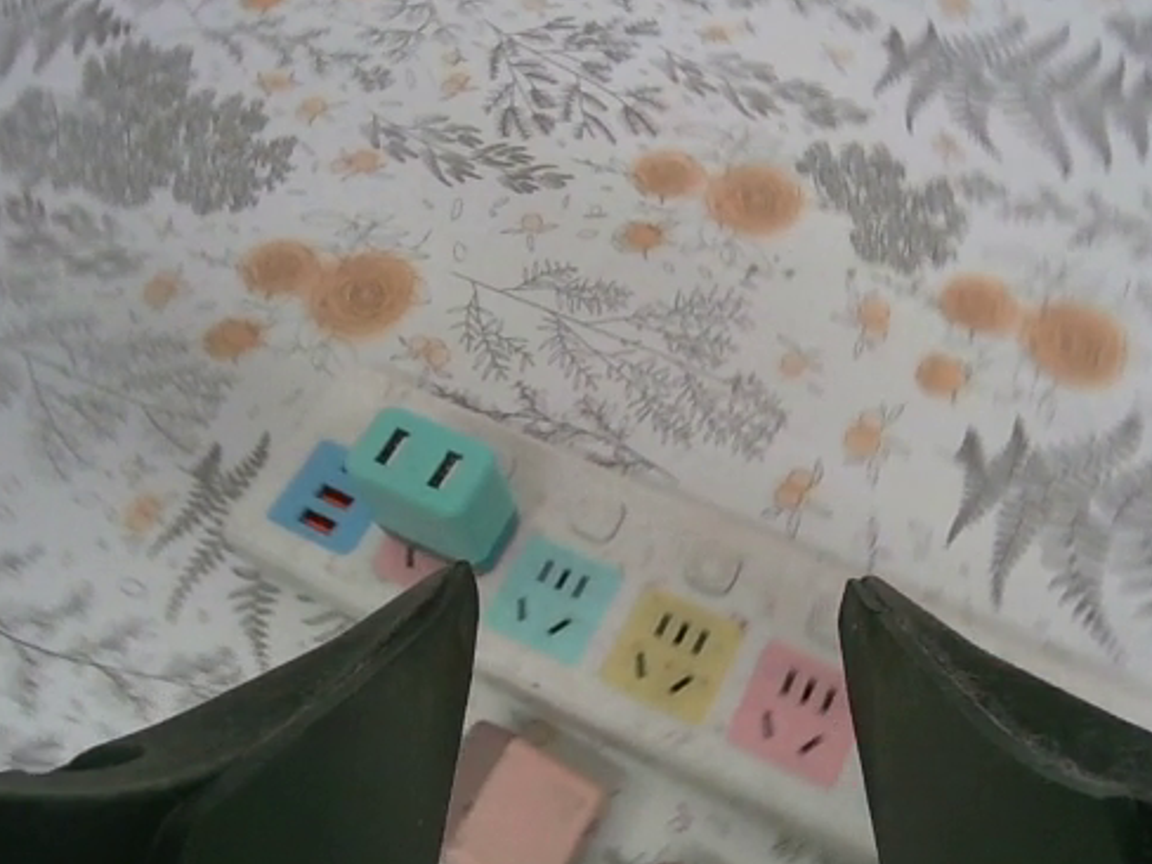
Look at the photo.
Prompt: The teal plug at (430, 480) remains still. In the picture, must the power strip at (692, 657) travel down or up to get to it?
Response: Up

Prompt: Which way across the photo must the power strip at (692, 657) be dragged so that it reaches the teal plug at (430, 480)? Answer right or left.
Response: Left

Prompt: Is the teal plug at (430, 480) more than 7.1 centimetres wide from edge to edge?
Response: No

